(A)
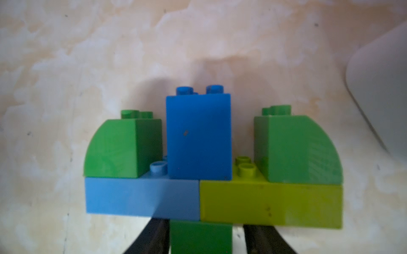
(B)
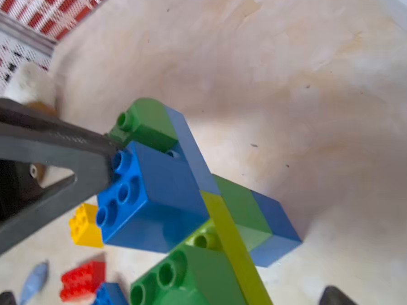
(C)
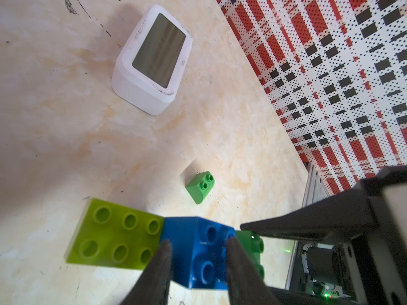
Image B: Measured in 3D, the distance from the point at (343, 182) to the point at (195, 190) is 11 centimetres.
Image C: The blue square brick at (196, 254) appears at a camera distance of 9 centimetres.
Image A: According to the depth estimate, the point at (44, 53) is 11 centimetres from the camera.
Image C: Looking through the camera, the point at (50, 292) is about 14 centimetres away.
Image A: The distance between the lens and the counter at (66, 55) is 11 centimetres.
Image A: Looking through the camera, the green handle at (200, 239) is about 7 centimetres away.
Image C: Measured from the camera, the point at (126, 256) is 10 centimetres away.
